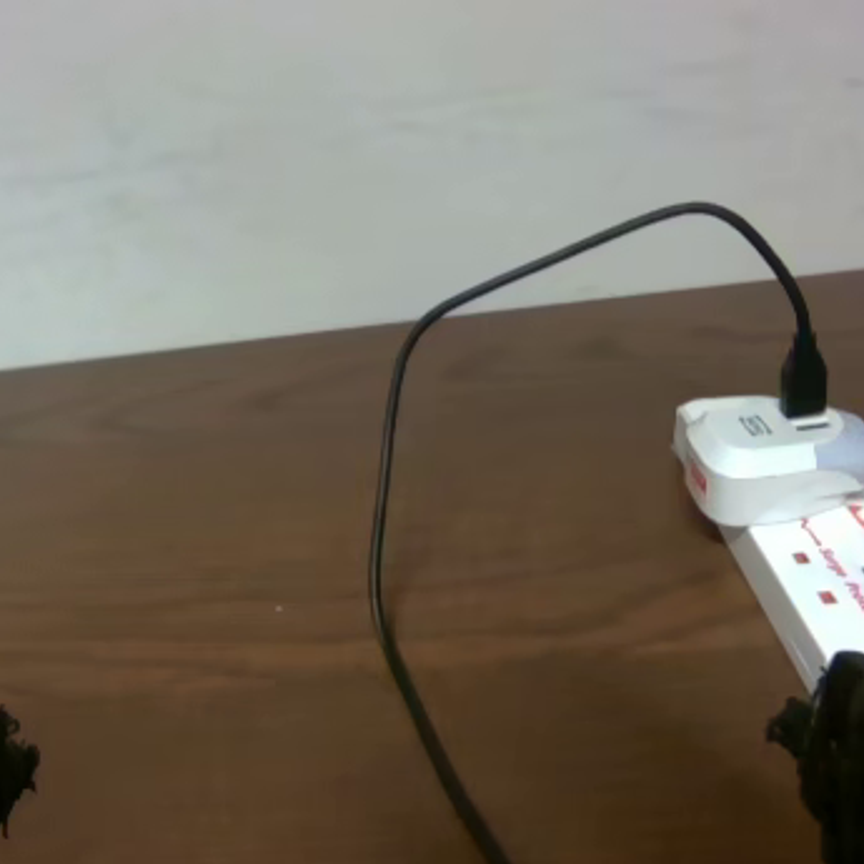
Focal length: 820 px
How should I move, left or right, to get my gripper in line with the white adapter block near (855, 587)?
Pretty sure it's right.
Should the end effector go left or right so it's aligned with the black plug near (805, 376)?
Should be right.
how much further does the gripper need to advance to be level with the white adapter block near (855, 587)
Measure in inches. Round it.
7 inches forward.
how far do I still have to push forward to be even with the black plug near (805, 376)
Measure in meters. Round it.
Roughly 0.24 meters.
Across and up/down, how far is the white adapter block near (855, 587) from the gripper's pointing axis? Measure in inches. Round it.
The gripper should go 7 inches right and 4 inches down.
